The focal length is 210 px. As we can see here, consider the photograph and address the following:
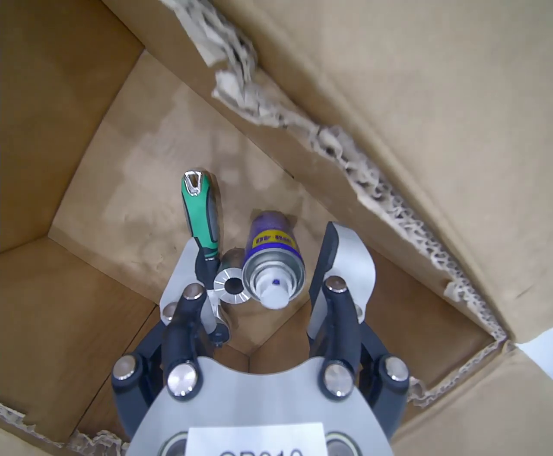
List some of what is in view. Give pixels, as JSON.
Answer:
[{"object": "spray can", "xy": [272, 251]}]

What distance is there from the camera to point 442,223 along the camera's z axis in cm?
7.2

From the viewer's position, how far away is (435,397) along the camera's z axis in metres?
0.116

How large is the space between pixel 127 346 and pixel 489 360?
27.3 centimetres

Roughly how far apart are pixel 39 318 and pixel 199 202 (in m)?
0.157

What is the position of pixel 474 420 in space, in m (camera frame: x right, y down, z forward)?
(0.120, 0.110, 0.105)

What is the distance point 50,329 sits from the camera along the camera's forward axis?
0.158 metres

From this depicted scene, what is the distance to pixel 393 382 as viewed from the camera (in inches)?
2.49

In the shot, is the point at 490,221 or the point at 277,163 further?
the point at 277,163

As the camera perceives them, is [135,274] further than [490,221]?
Yes

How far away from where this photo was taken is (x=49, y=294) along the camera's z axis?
0.177 m

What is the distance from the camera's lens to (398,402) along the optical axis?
61mm

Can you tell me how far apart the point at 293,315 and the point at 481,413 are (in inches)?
7.21

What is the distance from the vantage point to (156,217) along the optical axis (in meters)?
0.219

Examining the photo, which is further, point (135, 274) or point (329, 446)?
point (135, 274)

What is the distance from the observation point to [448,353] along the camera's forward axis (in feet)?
0.398

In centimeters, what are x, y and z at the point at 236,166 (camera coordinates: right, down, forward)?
(-3.2, -6.1, 20.6)

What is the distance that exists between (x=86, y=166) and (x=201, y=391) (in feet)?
0.768
